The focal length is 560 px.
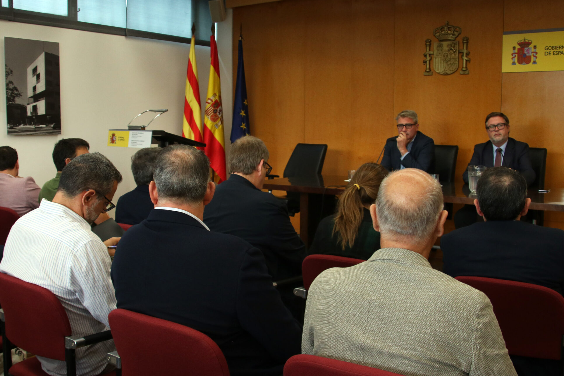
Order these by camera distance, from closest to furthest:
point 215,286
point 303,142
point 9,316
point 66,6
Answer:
point 215,286
point 9,316
point 66,6
point 303,142

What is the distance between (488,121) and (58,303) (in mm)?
4212

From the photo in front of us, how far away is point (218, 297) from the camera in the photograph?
1.50 meters

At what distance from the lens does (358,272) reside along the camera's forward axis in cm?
132

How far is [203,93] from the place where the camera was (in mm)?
7487

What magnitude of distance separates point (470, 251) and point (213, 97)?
5.56 m

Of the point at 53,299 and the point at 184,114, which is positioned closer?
the point at 53,299

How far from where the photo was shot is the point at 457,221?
472cm

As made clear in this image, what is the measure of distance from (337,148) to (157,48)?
2539 millimetres

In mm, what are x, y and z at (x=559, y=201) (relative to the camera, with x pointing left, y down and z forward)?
(-1838, 90, 3707)

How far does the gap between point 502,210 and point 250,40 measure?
5.75m

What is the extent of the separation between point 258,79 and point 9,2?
10.1 ft

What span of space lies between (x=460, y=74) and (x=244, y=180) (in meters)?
3.88

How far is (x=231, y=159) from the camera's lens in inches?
115

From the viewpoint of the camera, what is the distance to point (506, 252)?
2053 millimetres

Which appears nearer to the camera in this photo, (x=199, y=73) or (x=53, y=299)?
(x=53, y=299)

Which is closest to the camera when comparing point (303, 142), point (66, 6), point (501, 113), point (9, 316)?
point (9, 316)

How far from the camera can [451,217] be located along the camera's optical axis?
560cm

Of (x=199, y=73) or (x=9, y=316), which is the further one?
(x=199, y=73)

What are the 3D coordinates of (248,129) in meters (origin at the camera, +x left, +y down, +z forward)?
(0.45, -0.78, 7.41)

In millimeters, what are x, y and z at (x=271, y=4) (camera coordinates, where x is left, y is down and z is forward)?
(134, -2336, 7145)

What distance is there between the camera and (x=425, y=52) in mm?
6063

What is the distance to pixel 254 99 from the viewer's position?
7456 mm
